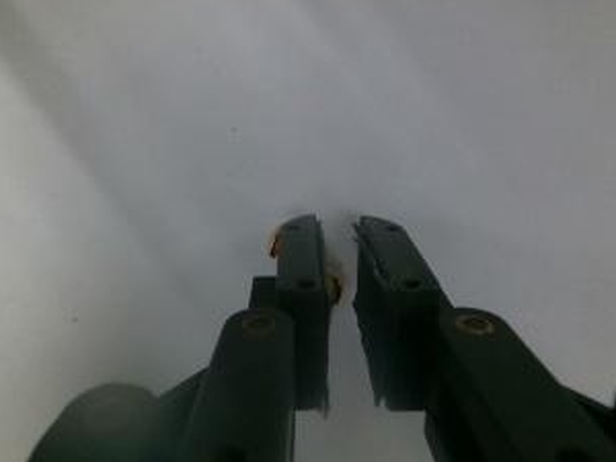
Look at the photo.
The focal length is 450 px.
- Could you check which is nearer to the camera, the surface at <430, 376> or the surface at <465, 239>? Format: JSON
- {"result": "surface at <430, 376>"}
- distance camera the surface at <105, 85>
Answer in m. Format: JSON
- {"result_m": 0.112}
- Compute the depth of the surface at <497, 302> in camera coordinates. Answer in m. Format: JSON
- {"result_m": 0.116}
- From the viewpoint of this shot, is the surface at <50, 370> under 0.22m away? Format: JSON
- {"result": true}
